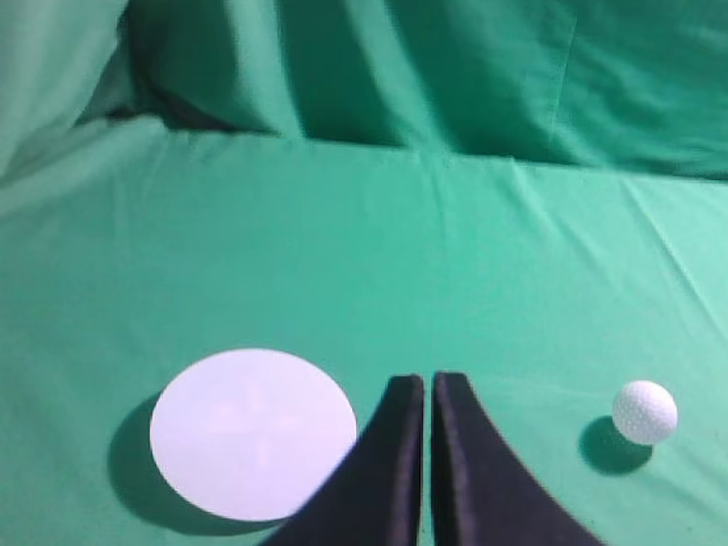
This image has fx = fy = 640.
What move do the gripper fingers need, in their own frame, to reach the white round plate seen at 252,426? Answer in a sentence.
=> 0.105 m left, 0.165 m down and 0.225 m forward to get there.
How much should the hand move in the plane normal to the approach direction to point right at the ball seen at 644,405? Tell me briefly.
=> You'd move 0.138 m right and 0.166 m down.
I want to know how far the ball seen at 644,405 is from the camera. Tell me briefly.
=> Depth: 0.413 m.
